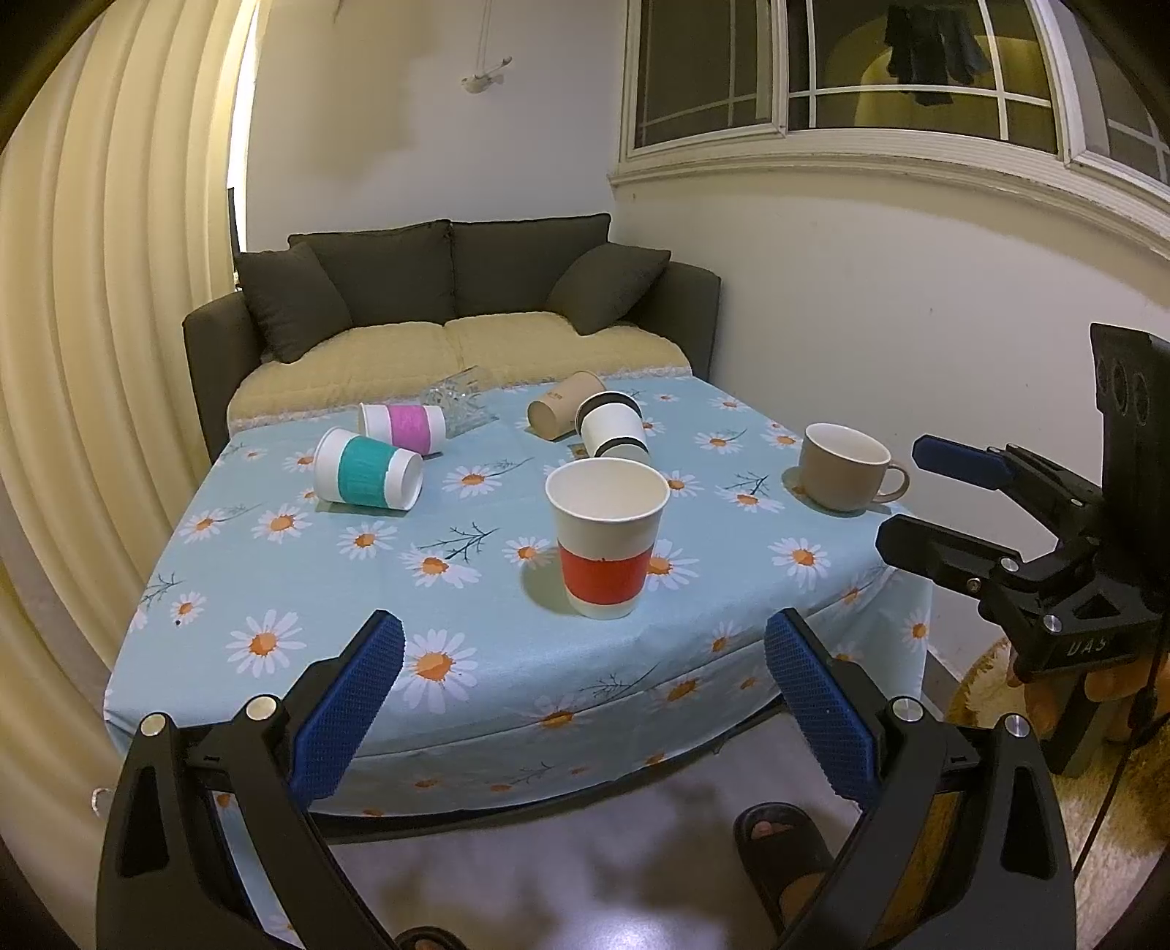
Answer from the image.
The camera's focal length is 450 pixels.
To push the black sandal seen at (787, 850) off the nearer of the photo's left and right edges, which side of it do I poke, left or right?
Left
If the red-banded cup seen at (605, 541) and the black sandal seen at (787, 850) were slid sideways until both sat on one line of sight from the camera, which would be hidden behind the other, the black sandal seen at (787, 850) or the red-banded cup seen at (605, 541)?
The black sandal
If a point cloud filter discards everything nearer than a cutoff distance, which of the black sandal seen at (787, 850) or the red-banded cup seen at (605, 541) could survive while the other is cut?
The black sandal
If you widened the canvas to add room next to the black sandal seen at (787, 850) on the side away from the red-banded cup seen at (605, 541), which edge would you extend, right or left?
Right
